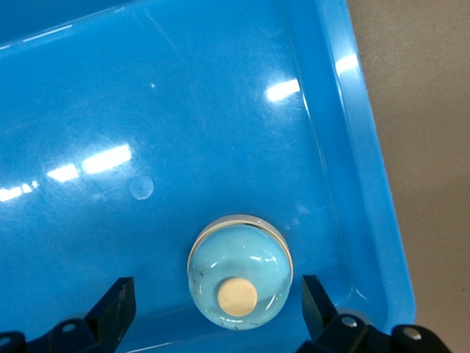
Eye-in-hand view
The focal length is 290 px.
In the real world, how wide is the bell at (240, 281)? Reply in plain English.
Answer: The breadth of the bell at (240, 281) is about 6.0 cm.
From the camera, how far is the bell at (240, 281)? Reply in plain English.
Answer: The camera sees the bell at (240, 281) at a depth of 14.7 cm.
